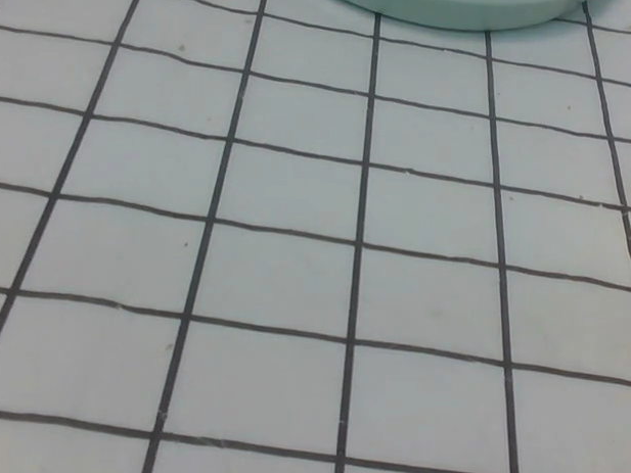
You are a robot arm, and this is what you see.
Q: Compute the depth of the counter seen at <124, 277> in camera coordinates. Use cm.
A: 26.7
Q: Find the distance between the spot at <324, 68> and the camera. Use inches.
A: 13.9
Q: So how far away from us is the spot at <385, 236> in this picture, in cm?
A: 29.4
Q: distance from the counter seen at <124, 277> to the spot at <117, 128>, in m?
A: 0.066
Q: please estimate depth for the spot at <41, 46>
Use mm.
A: 335
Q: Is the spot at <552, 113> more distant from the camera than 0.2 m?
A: yes
